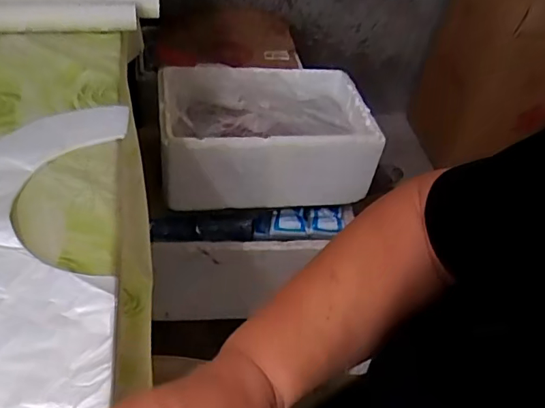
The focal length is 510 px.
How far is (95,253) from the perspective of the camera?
45.6 cm

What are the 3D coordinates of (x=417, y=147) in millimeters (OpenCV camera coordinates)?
(485, -191, 1731)

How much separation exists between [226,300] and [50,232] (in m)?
0.66

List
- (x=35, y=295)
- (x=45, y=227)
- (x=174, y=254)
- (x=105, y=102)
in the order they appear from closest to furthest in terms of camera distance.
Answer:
(x=35, y=295) < (x=45, y=227) < (x=105, y=102) < (x=174, y=254)

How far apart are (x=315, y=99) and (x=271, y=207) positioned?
28.9 cm

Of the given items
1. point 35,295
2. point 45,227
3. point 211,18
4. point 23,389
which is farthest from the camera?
point 211,18

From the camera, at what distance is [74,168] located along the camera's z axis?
52.0 centimetres

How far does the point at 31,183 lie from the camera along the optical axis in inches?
19.46

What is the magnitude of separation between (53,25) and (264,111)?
0.45 metres

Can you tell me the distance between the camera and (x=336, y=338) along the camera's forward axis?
358 mm

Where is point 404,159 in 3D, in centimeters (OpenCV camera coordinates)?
(44.6, -15.2, 174.5)

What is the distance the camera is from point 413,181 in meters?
0.42

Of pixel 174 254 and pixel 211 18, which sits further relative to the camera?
pixel 211 18

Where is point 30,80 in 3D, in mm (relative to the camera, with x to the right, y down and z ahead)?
(-293, -150, 599)

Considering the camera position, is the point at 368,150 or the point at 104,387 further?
the point at 368,150

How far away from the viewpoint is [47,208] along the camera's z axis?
0.48 metres

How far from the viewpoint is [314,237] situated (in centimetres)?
103.5

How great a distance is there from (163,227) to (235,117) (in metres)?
0.27

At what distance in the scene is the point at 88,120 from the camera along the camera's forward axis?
1.907ft

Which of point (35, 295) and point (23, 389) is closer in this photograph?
point (23, 389)

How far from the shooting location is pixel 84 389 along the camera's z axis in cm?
36.9

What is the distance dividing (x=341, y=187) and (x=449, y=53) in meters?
0.82

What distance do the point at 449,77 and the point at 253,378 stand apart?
4.989ft
